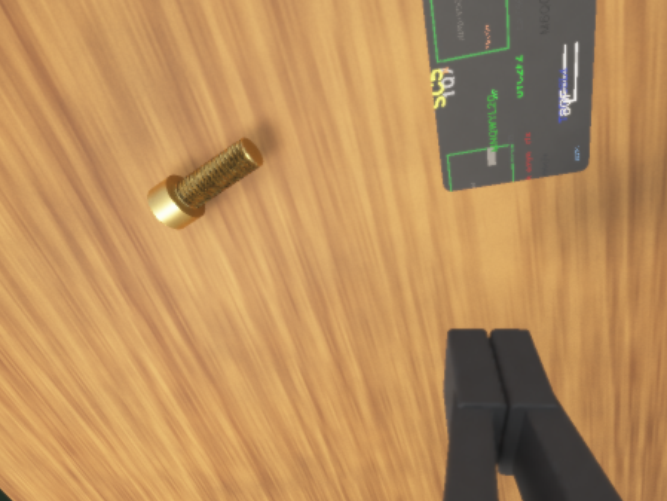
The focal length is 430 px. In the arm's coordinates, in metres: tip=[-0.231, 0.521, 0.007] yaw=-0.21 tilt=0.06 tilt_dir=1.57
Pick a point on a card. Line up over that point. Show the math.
Card: at (510, 45)
Going straight down, the gripper lands at: (460, 263)
Gap right in the picture ≈ 0.011 m
Gap up in the picture ≈ 0.081 m
Picture right, in the arm's axes = (cos(yaw), sin(yaw)) = (cos(-0.21), sin(-0.21)) = (0.978, -0.208)
Picture up, in the arm's axes = (-sin(yaw), cos(yaw)) = (0.208, 0.978)
Move = gap right × picture right + gap up × picture up = 0.011 × (0.978, -0.208) + 0.081 × (0.208, 0.978) = (0.028, 0.077) m
New position = tip + move = (-0.231, 0.521) + (0.028, 0.077) = (-0.203, 0.598) m
Distance to move = √(0.028² + 0.077²) = 0.082 m
Lined up before moving (within 0.02 m)? 0.082 ≥ 0.02, so no
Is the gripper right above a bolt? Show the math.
Bolt: at (202, 185)
Going straight down, the gripper lands at: (460, 263)
Gap right in the picture ≈ -0.098 m
Gap up in the picture ≈ 0.038 m
Picture right, in the arm's axes = (cos(yaw), sin(yaw)) = (cos(-0.21), sin(-0.21)) = (0.978, -0.208)
Picture up, in the arm's axes = (-sin(yaw), cos(yaw)) = (0.208, 0.978)
Move = gap right × picture right + gap up × picture up = -0.098 × (0.978, -0.208) + 0.038 × (0.208, 0.978) = (-0.088, 0.058) m
New position = tip + move = (-0.231, 0.521) + (-0.088, 0.058) = (-0.319, 0.579) m
Distance to move = √((-0.088)² + 0.058²) = 0.105 m
Lined up (within 0.02 m)? 0.105 ≥ 0.02, so no
